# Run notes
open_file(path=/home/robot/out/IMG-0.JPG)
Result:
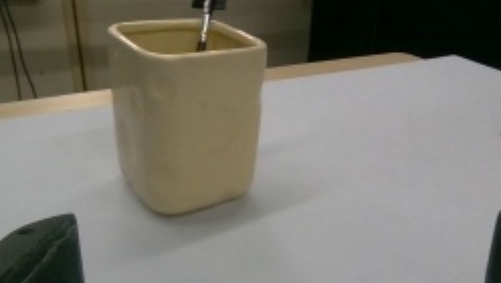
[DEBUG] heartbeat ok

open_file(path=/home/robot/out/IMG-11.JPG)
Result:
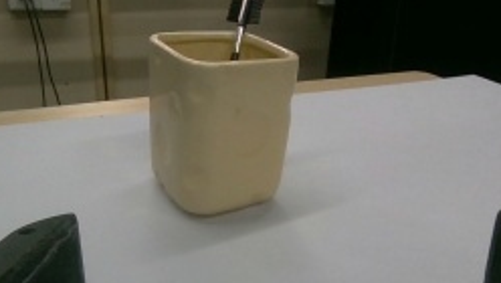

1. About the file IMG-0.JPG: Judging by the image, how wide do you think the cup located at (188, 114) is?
Around 93 millimetres.
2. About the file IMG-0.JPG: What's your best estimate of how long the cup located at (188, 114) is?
Around 134 millimetres.
